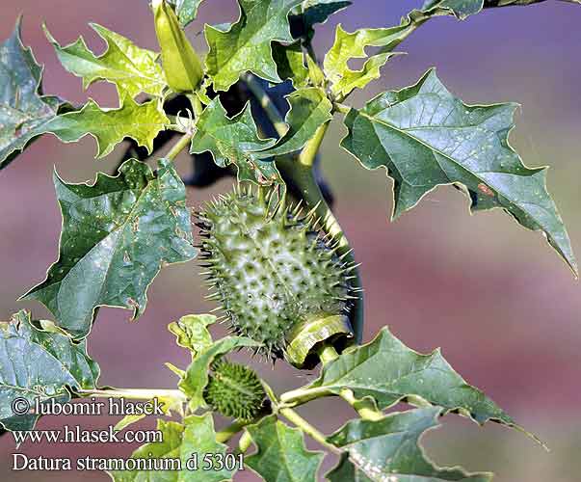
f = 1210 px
<question>How far does the camera sit from the spiny seed capsule seen at (x=276, y=274)?
(A) 2.7 inches
(B) 12.3 inches
(C) 5.8 inches</question>
<answer>B</answer>
<question>How far would I have to move to get from the spot at (x=117, y=399) to the spot at (x=147, y=131) in a straight line?
(A) 5.6 inches
(B) 1.5 inches
(C) 2.9 inches
(D) 10.8 inches</question>
<answer>C</answer>
<question>Estimate the distance that separates the spiny seed capsule seen at (x=276, y=274) and the jagged green leaf seen at (x=453, y=155).
(A) 16.2 inches
(B) 8.3 inches
(C) 2.2 inches
(D) 4.2 inches</question>
<answer>C</answer>
<question>depth of the jagged green leaf seen at (x=453, y=155)
(A) 22.2 inches
(B) 12.4 inches</question>
<answer>B</answer>
<question>In this picture, how far from the camera is the spot at (x=138, y=187)?
(A) 12.9 inches
(B) 26.7 inches</question>
<answer>A</answer>
<question>Please tell me the depth of the spot at (x=275, y=234) as seen from the camera.
(A) 12.5 inches
(B) 7.1 inches
(C) 39.2 inches
(D) 22.1 inches</question>
<answer>A</answer>
<question>Need depth of the spot at (x=117, y=399) from the camera.
(A) 12.8 inches
(B) 27.3 inches
(C) 2.8 inches
(D) 6.0 inches</question>
<answer>A</answer>
<question>Where along the depth axis is the spot at (x=147, y=131), counting from the camera?
(A) 13.0 inches
(B) 4.2 inches
(C) 8.9 inches
(D) 6.1 inches</question>
<answer>A</answer>
